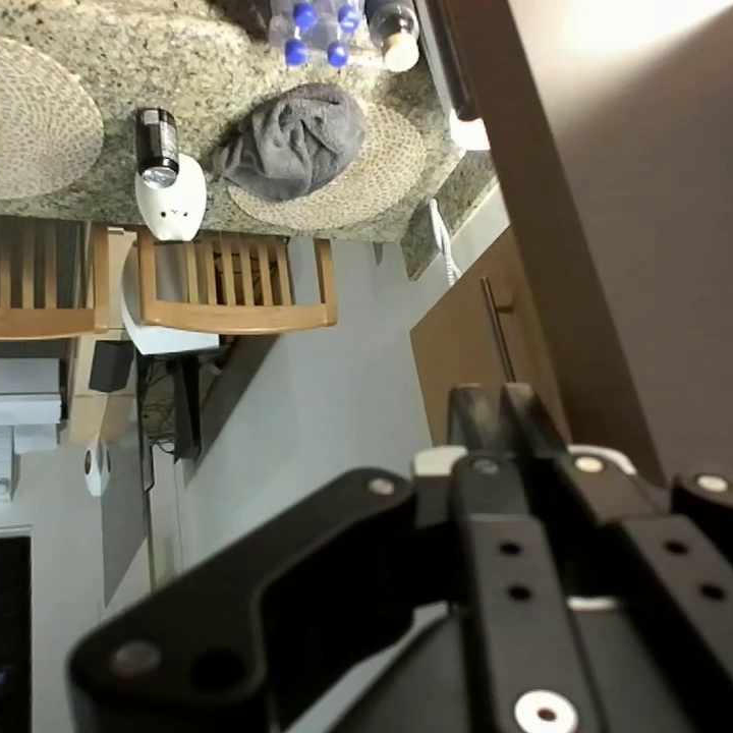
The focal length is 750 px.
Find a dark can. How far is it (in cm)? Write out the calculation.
Location: (155, 123)
Endpoints: (155, 108), (158, 187)
Apparent size = √((158 − 155)² + (187 − 108)²) = 79 px
Real size ≈ 12.8 cm
Distance = focal length × real size ÷ apparent size = 750 × 12.8 ÷ 79 = 121.5 cm
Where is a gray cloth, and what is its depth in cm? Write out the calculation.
Location: (295, 146)
Endpoints: (259, 106), (328, 182)
Apparent size = √((328 − 259)² + (182 − 106)²) = 103 px
Real size ≈ 18.2 cm
Distance = focal length × real size ÷ apparent size = 750 × 18.2 ÷ 103 = 132.5 cm
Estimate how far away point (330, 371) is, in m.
2.189
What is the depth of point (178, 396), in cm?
319.1
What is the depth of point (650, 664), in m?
0.086
